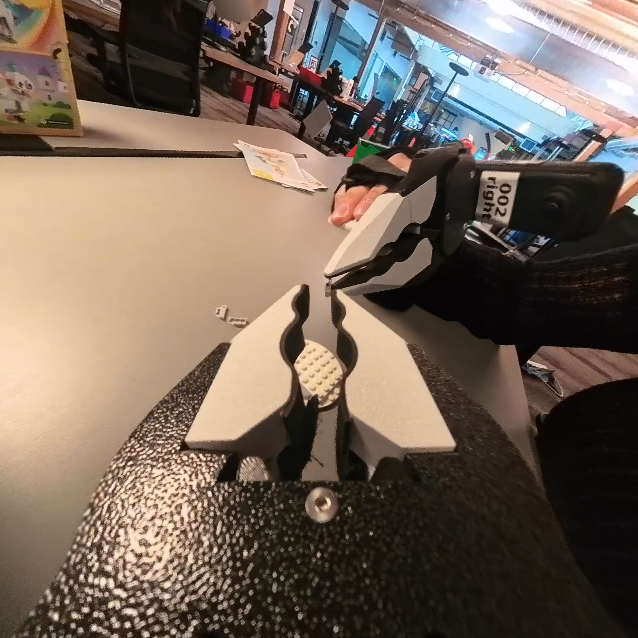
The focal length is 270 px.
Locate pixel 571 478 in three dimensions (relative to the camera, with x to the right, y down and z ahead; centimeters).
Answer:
(20.8, 13.1, 22.1)

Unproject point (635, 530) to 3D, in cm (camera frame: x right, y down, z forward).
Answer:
(20.2, 13.5, 17.1)

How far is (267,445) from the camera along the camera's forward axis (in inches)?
2.67

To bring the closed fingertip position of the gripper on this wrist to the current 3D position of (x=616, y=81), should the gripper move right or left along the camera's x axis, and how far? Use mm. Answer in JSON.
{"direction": "right", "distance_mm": 4398}

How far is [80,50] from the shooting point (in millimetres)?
2740

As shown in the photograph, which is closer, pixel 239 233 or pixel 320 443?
pixel 320 443

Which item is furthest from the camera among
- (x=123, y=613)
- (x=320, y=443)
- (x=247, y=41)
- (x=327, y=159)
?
(x=247, y=41)

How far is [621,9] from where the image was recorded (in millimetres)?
3425

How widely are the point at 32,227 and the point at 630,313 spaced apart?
0.552 metres

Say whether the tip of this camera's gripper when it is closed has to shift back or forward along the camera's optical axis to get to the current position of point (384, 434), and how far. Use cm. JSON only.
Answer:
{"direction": "back", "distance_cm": 8.6}

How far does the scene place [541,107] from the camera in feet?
16.013

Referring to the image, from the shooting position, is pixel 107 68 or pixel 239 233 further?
pixel 107 68

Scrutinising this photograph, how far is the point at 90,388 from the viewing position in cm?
15.1

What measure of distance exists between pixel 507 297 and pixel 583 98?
6957mm

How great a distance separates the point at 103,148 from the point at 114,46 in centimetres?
205.3

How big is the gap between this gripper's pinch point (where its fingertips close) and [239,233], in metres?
0.219

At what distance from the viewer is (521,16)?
398.0cm

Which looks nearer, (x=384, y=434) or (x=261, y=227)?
(x=384, y=434)

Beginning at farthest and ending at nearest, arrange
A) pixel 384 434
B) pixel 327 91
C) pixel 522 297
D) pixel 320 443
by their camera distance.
pixel 327 91
pixel 522 297
pixel 320 443
pixel 384 434

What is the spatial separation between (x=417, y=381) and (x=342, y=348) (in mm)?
33

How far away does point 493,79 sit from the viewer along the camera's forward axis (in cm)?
499.4

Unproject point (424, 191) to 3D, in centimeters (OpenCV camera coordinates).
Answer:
(6.7, -8.1, 17.0)

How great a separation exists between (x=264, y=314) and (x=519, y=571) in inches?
3.80

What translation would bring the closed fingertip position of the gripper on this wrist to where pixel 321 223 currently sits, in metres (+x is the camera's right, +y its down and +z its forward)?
(0.003, -0.143, 0.294)

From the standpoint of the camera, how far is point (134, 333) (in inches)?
7.25

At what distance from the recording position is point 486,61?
4.882 metres

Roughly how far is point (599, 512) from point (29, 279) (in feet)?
1.408
